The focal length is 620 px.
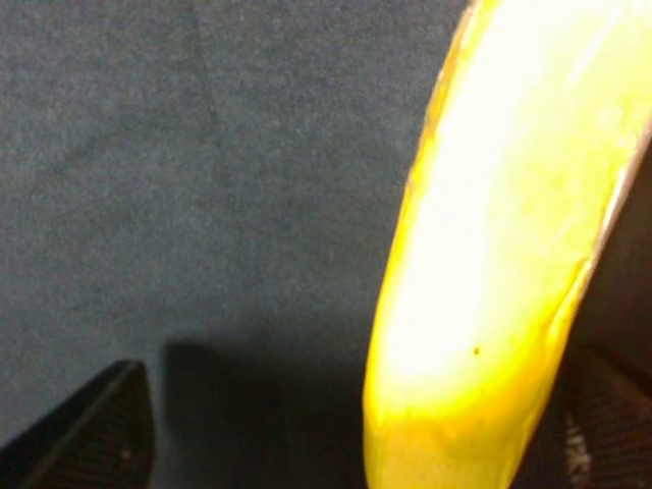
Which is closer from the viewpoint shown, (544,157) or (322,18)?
(544,157)

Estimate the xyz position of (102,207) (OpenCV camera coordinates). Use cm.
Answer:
(-4.9, -0.8, 13.9)

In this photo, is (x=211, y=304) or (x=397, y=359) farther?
(x=211, y=304)

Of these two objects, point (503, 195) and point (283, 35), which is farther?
point (283, 35)

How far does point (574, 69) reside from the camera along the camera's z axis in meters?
0.09

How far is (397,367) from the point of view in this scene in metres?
0.11

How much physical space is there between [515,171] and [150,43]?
3.18 inches

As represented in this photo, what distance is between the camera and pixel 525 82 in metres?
0.09

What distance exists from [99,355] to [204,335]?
0.03 metres

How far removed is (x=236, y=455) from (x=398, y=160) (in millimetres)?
79

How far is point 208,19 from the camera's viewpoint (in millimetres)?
130

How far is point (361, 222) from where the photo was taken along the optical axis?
5.36 inches

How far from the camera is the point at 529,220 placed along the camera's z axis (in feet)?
0.32

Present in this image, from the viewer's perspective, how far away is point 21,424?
0.15 m

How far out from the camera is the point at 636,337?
0.433ft

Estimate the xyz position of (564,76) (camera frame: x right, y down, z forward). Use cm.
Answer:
(3.6, -2.5, 9.4)

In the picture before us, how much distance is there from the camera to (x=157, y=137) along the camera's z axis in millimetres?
135

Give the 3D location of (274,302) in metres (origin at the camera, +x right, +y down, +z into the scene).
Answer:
(-0.011, 0.014, 0.141)

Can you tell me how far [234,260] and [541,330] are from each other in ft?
0.22

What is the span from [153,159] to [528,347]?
86 millimetres

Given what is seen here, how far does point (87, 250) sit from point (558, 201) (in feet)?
0.33
